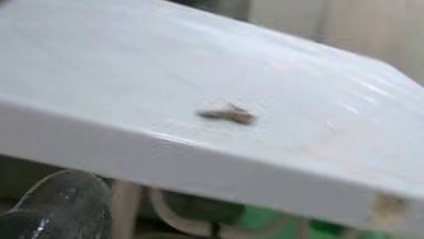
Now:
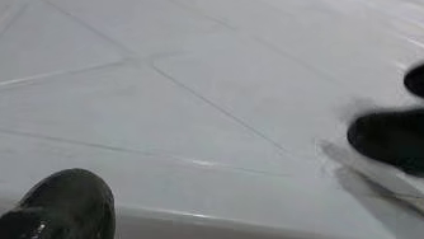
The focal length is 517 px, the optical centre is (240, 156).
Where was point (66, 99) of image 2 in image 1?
[34, 86]
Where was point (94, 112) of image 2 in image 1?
[48, 92]
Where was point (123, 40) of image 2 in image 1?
[71, 63]
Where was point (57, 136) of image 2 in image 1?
[28, 99]
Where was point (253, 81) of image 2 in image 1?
[145, 89]
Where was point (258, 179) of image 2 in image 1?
[125, 124]
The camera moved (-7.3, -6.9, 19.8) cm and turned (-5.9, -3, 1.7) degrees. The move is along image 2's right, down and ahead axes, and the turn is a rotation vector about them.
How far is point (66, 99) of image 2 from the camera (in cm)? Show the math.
In image 1: (34, 86)
Lens distortion: small
Without the rotation = (34, 86) rotated by (5.9, 3, -1.7) degrees = (59, 39)
Shift in y = 39 - 99 = -60 px
Pixels from centre = 39 - 156 = -117 px
Depth = (focal length * move down - pixels from centre * move ahead) / shift = (517 * (-6.9) - (-117) * 19.8) / (-60) = (-3567.3 - (-2316.6)) / (-60) = -1250.7 / (-60) = 20.8 cm
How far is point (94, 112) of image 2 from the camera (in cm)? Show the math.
In image 1: (48, 92)
Lens distortion: small
Without the rotation = (48, 92) rotated by (5.9, 3, -1.7) degrees = (73, 44)
Shift in y = 44 - 112 = -68 px
Pixels from centre = 44 - 156 = -112 px
Depth = (focal length * move down - pixels from centre * move ahead) / shift = (517 * (-6.9) - (-112) * 19.8) / (-68) = (-3567.3 - (-2217.6)) / (-68) = -1349.7 / (-68) = 19.8 cm
